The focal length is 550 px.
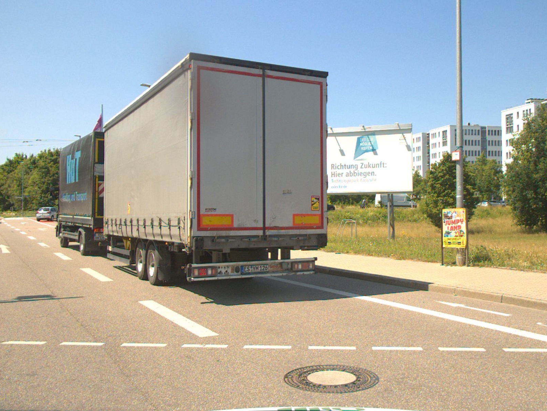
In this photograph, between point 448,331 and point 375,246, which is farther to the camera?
point 375,246

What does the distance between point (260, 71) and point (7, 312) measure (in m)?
5.23

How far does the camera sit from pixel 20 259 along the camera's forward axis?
1743 centimetres

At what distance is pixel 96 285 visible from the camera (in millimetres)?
11331

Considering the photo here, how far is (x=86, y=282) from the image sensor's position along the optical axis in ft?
39.2

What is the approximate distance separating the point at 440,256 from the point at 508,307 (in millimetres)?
5577

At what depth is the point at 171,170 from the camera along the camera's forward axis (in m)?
9.56

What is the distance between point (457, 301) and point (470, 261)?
382cm

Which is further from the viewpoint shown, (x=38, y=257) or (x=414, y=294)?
(x=38, y=257)

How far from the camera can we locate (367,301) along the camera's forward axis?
8.91 m

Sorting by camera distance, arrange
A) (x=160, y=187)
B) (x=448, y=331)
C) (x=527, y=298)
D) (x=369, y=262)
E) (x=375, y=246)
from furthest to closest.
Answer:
1. (x=375, y=246)
2. (x=369, y=262)
3. (x=160, y=187)
4. (x=527, y=298)
5. (x=448, y=331)

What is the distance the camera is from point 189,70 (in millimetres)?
8585

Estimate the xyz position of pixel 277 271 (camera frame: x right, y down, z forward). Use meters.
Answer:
(0.06, 1.04, 9.21)

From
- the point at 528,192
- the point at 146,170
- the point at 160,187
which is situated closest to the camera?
the point at 160,187

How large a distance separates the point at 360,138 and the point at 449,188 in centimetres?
2905

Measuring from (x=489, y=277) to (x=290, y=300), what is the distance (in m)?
4.11

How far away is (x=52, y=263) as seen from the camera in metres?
16.5

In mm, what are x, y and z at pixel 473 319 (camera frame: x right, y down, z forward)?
(2683, 1457, 7330)

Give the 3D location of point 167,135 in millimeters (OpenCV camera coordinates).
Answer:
(-1875, -1180, 9862)

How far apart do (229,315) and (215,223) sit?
132 cm

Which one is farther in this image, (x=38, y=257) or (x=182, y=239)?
(x=38, y=257)

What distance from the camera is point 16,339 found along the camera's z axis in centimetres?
663

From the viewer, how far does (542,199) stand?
192 feet
